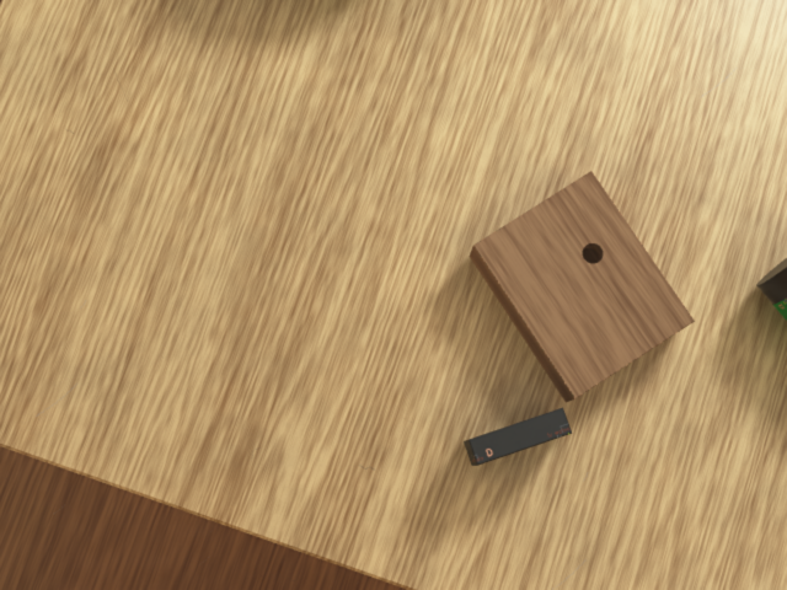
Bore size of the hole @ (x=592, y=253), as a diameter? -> 13 millimeters
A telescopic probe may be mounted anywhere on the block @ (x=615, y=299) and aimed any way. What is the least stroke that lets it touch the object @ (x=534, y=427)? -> 10 millimeters
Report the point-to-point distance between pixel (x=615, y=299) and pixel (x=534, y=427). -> 93 millimeters
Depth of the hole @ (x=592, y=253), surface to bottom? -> 15 millimeters
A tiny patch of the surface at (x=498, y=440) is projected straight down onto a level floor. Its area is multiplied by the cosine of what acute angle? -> 0 deg
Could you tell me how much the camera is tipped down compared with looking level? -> 81 deg
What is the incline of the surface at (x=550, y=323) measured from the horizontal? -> 0 deg
